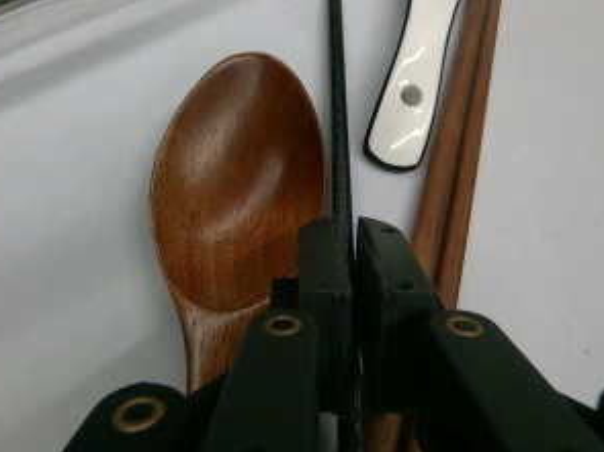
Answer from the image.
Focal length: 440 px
> Checking: how far is the point at [66, 397] from my camera right now? Measure in centimeters. Digits only.
9.6
> Please tell me the depth of the thin black chopstick at [338, 115] as seen from the camera. Measure in centimeters. Digits only.
12.7
> What is the depth value of the brown wooden spoon at [236, 181]? Measure in centimeters. Digits only.
10.9
> distance from camera to the white ceramic spoon at [410, 78]? Measure in centimeters. Digits only.
12.6
> The point at [562, 3] — depth? Measure in centimeters. Digits only.
16.4
> Need to know how much deeper the point at [179, 39] is than the point at [430, 248]. Measure in centimeters. Digits only.
2.3
> From this vantage point, how far off is the point at [293, 125]? Measure in centimeters. Digits only.
11.1
